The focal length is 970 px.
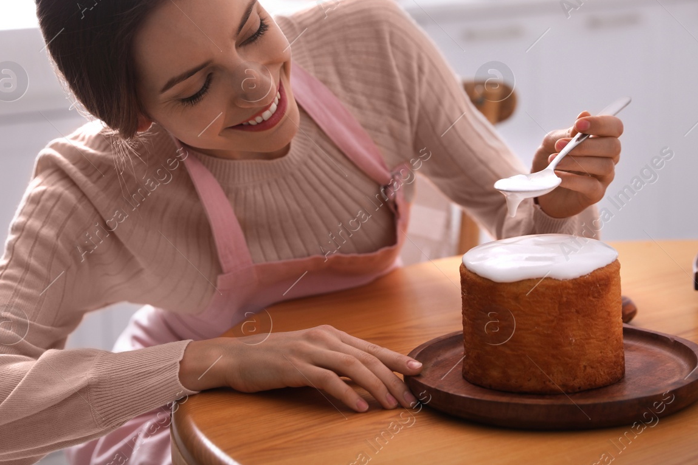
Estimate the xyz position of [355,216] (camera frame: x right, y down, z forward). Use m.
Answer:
(0.01, -0.02, 1.35)

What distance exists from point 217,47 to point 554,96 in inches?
83.3

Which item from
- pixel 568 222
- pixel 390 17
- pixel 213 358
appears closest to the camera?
pixel 213 358

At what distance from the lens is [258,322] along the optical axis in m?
1.15

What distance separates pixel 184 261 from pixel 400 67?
42 cm

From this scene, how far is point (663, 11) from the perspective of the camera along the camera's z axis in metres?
3.10

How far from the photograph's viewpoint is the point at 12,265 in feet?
3.68

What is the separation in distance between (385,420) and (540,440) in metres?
0.14

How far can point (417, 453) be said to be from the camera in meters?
0.77

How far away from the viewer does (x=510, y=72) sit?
9.49ft

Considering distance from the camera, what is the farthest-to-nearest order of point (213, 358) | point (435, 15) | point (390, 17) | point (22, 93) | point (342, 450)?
point (435, 15)
point (22, 93)
point (390, 17)
point (213, 358)
point (342, 450)

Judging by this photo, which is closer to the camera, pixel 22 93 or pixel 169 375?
pixel 169 375

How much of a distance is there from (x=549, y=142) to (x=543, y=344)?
33 cm

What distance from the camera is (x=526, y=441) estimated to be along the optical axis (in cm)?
78

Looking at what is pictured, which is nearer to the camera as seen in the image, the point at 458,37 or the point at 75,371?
the point at 75,371

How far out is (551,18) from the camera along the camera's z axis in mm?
2938

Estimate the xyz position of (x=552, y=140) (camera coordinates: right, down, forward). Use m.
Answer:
(0.23, -0.10, 1.08)

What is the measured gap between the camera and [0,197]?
2.25 m

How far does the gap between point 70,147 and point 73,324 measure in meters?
0.22

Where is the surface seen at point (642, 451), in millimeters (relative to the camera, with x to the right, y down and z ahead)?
(226, 169, 750)

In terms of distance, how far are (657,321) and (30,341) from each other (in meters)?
0.70

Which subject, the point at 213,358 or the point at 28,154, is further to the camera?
the point at 28,154

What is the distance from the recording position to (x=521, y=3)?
2.86m
